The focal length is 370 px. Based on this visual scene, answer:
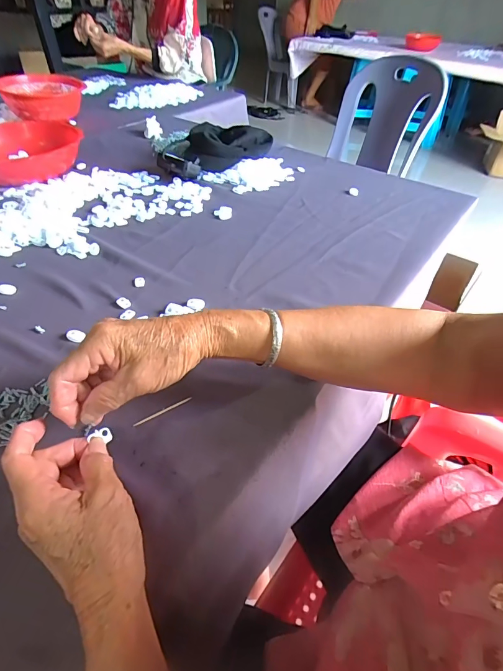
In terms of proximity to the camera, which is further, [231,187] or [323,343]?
[231,187]

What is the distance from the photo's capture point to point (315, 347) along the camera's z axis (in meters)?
0.315

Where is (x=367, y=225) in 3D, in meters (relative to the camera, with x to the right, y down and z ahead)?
(0.208, -0.197, 0.656)

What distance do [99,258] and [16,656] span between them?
462 millimetres

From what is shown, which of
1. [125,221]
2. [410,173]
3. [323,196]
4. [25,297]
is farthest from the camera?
[410,173]

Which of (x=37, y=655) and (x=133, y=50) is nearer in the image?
(x=37, y=655)

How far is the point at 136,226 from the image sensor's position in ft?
2.061

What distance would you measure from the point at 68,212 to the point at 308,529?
639 millimetres

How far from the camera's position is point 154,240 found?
1.932 ft

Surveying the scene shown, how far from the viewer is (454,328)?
0.308 meters

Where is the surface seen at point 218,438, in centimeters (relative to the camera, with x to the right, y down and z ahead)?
(-3.2, 9.9, 35.1)

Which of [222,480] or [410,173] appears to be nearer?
[222,480]

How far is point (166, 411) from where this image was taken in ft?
1.201

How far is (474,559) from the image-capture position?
7.96 inches

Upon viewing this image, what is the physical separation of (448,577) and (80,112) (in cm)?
134.5

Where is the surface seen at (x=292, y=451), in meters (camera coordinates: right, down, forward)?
(0.039, 0.111, 0.351)

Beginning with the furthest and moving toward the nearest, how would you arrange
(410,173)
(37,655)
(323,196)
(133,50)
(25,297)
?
(410,173)
(133,50)
(323,196)
(25,297)
(37,655)

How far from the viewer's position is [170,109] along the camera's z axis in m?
1.207

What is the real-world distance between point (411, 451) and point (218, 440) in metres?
0.233

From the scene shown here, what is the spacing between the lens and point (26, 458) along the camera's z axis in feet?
0.828

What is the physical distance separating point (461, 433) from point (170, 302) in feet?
1.225

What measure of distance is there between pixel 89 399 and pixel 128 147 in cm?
85.5

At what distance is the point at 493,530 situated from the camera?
206 millimetres
